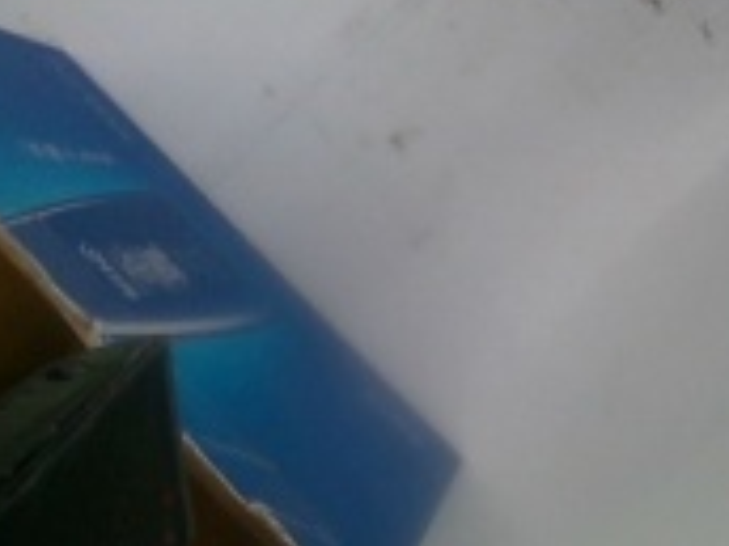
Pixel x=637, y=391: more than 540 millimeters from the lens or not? no
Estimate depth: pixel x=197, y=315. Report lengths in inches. around 12.0 inches
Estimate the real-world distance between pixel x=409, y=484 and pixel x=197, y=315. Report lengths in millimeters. around 94 millimeters
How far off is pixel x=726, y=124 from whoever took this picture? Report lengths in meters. around 0.358 meters
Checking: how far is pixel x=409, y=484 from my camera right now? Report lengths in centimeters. around 32.5 centimeters
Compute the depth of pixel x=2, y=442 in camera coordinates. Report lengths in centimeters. around 8.0 centimeters
